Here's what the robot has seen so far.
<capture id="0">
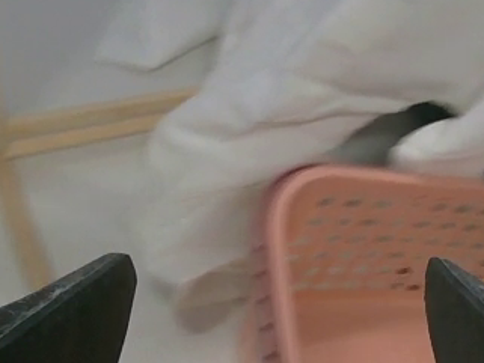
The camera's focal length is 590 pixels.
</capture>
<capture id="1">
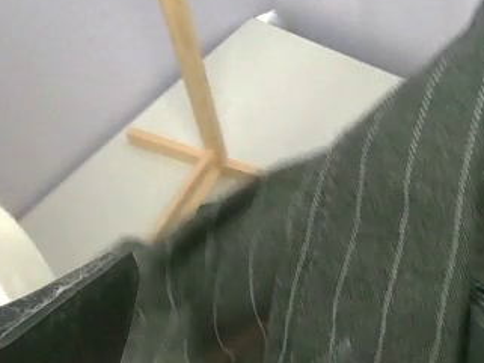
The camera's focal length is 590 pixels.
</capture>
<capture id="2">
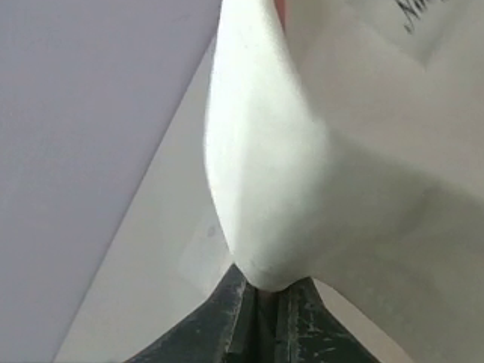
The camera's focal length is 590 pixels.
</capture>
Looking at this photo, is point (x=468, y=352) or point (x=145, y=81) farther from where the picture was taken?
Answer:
point (x=145, y=81)
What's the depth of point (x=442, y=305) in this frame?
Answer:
about 129 mm
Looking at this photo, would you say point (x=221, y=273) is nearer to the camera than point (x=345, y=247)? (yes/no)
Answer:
no
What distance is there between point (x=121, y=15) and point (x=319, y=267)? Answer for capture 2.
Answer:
about 621 mm
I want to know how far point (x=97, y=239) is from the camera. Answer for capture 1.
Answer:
about 712 mm
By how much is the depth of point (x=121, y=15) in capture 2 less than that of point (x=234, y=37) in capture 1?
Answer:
235 mm
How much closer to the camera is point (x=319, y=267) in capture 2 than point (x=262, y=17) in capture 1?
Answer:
838 mm
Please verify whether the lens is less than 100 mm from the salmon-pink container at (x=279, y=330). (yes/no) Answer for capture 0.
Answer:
no
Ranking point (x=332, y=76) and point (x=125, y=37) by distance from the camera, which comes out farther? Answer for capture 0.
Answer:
point (x=125, y=37)
